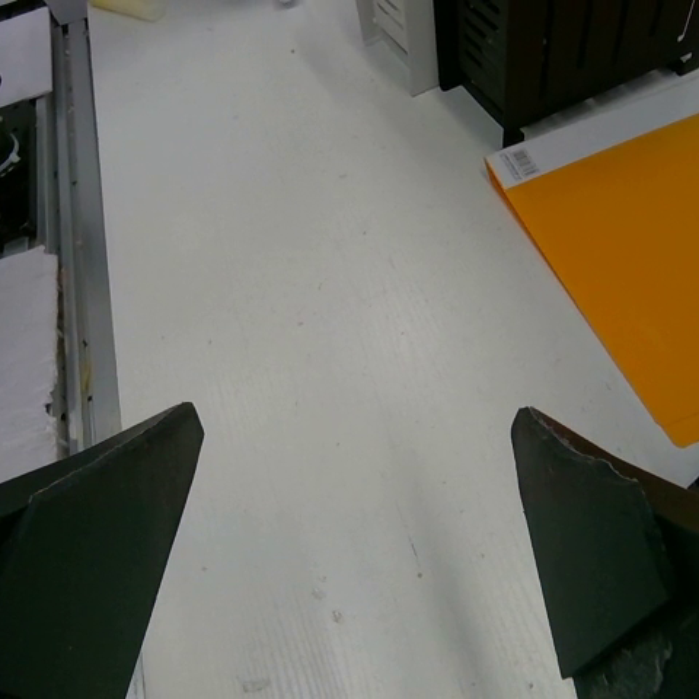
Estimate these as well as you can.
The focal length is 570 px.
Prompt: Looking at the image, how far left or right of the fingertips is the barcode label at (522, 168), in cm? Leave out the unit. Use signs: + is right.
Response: 11.1

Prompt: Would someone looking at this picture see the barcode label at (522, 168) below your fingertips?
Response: No

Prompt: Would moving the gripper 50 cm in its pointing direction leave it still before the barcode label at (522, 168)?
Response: No

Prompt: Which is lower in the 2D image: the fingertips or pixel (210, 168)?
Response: The fingertips

